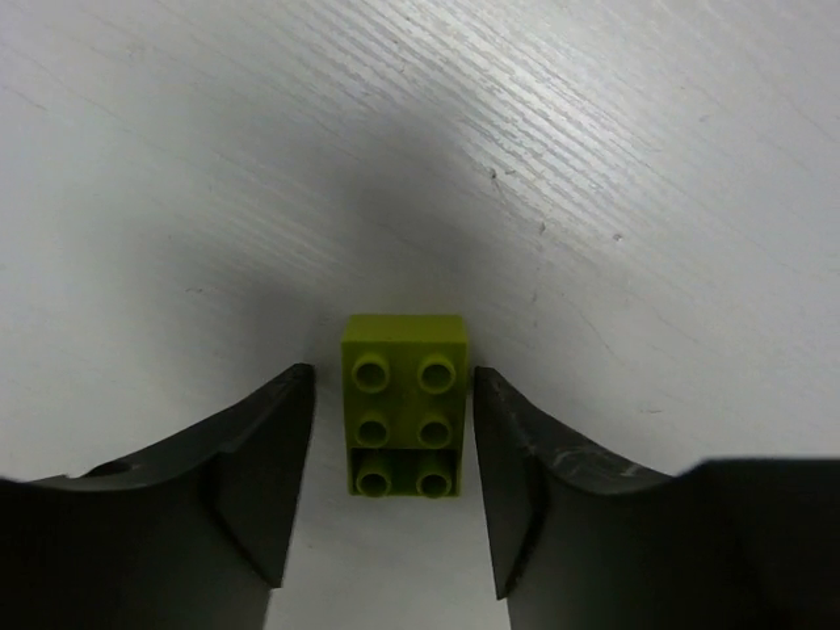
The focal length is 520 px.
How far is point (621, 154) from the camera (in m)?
0.129
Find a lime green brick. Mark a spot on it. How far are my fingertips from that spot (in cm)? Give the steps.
Where the fingertips would meet: pixel (391, 378), depth ≈ 14.9 cm
Lime green brick: pixel (403, 361), depth ≈ 12.9 cm
Forward = object depth − fingertip depth = 12.9 − 14.9 = -2.0 cm
Right of the fingertips ≈ 0.4 cm
Down from the fingertips ≈ -0.6 cm
Distance = √(forward² + right² + down²) = √((-2.0)² + 0.4² + (-0.6)²) = 2.1 cm
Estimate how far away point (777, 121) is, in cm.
12.6
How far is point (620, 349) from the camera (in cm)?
14.8
